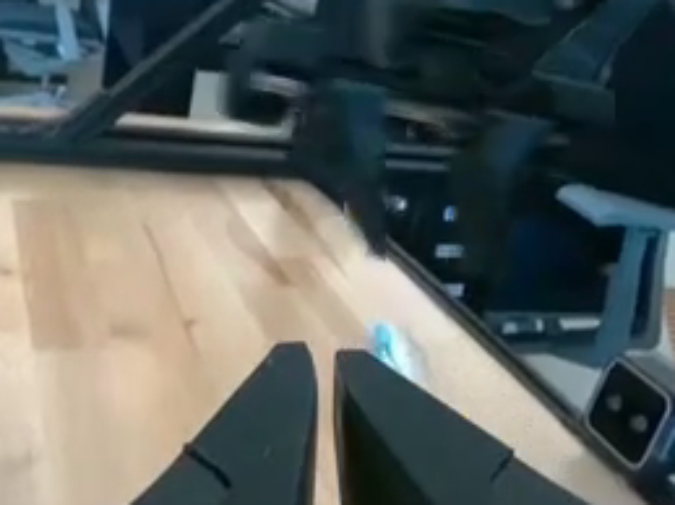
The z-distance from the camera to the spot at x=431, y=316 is 59.1 centimetres.
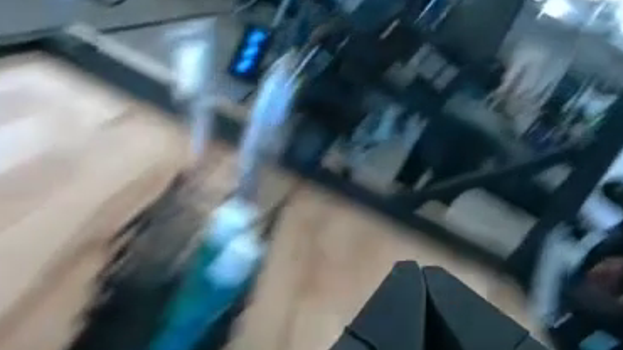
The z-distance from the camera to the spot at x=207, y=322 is 33.6 centimetres.
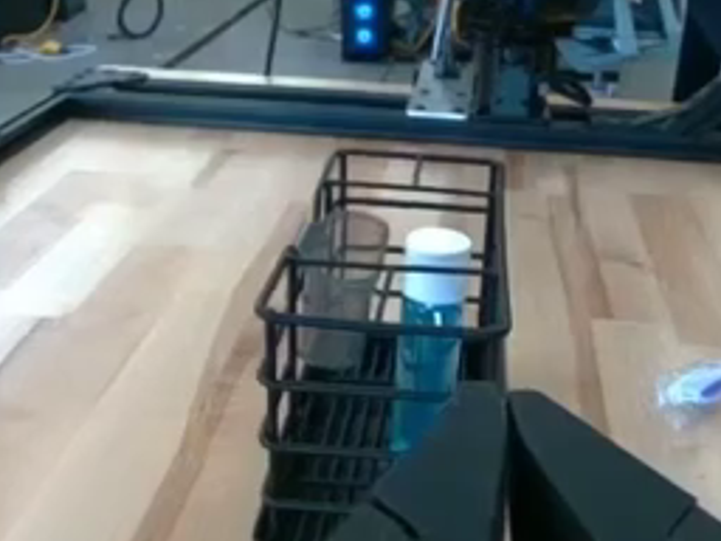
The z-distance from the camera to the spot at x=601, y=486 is 7.7 centimetres.
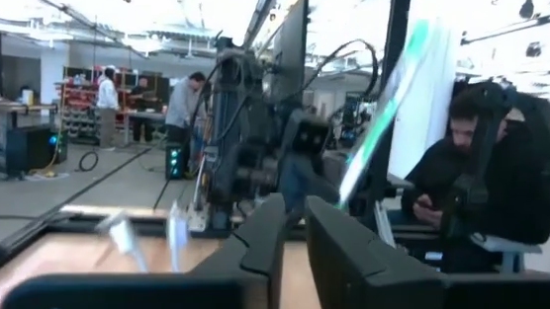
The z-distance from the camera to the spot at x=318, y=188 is 33.6 centimetres.
